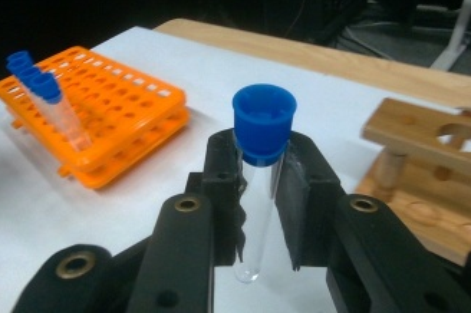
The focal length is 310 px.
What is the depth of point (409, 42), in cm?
159.1
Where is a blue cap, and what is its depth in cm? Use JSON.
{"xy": [43, 81], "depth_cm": 22.2}
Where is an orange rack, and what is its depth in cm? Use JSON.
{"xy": [128, 106], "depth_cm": 30.3}
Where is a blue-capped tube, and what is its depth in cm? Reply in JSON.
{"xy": [58, 112], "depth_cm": 23.6}
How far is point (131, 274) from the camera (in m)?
0.065
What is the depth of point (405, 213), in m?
0.210
